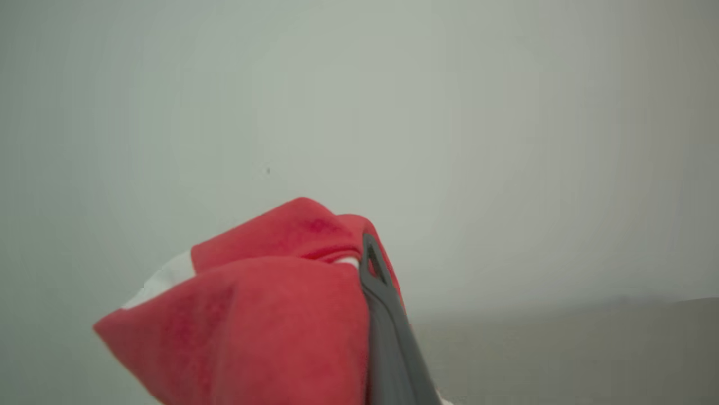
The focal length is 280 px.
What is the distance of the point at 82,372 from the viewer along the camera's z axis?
539 mm

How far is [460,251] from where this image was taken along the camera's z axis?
55.5 centimetres

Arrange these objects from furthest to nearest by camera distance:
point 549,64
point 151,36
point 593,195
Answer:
1. point 593,195
2. point 549,64
3. point 151,36

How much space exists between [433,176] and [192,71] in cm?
43.5

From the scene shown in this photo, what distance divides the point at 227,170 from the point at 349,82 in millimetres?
253

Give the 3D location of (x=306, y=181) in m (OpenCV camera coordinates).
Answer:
(-0.089, -0.077, 0.486)

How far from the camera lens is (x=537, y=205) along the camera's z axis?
0.543 m

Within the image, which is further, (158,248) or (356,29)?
(158,248)

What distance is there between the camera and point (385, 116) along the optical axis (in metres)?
0.469

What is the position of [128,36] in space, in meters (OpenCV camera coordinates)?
(-0.345, -0.285, 0.395)

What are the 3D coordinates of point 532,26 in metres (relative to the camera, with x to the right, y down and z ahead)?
(0.300, -0.339, 0.446)

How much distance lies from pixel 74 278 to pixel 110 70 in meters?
0.377

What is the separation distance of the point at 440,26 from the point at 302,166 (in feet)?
1.057

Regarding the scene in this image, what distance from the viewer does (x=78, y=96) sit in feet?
1.342

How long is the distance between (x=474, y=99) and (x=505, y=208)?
0.713ft

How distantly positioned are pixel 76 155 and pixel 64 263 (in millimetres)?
204

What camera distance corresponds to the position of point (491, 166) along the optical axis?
0.511 metres

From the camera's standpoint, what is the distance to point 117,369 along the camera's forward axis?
1.807 ft

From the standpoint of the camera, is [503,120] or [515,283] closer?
[503,120]

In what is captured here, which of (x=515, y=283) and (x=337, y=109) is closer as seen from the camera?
(x=337, y=109)

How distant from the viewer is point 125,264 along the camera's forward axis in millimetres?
490

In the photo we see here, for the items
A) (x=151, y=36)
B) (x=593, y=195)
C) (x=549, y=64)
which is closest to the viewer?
(x=151, y=36)

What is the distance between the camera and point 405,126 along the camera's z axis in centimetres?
47.7
